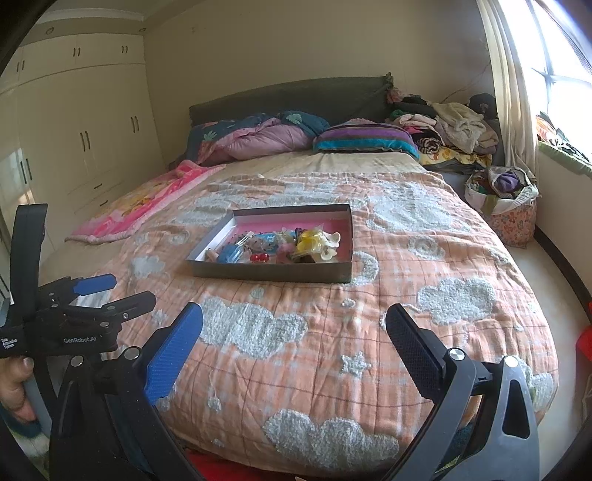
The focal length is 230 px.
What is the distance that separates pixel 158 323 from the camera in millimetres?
317

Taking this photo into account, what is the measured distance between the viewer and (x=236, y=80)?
1989 millimetres

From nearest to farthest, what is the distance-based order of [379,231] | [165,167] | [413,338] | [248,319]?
[413,338]
[248,319]
[379,231]
[165,167]

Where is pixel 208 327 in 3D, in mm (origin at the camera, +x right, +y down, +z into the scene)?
(-128, 127, 306)

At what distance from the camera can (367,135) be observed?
1168 millimetres

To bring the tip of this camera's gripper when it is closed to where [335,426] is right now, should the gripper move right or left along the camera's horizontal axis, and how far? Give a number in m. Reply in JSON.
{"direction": "right", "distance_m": 0.042}

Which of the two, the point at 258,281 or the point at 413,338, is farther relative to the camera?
the point at 258,281

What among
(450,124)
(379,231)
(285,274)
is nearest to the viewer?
(285,274)

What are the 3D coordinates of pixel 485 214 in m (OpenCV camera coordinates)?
(1.205, -0.175, 1.047)

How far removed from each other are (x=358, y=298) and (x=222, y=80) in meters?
2.716

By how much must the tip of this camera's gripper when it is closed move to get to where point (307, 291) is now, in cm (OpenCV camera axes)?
(1.9, 3.9, 21.4)

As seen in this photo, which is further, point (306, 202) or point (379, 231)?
point (306, 202)

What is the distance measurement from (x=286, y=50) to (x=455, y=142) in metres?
1.859

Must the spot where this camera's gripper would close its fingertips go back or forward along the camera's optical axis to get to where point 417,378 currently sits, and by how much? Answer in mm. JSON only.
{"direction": "back", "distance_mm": 60}

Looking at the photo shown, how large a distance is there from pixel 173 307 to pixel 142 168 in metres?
2.813

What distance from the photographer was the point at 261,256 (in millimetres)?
400

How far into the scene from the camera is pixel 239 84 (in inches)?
79.45

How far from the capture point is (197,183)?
1.110 meters

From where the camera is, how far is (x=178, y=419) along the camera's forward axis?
21.1cm

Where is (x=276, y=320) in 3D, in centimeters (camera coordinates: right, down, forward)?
(-2.5, 11.1, 30.9)

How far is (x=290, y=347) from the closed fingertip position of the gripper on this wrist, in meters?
0.170

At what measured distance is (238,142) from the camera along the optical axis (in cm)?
138.4

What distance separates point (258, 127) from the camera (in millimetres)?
1425

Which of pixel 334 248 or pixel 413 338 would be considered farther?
pixel 334 248

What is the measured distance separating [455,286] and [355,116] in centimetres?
198.6

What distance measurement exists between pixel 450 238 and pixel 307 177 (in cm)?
59.2

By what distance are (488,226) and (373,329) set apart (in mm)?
431
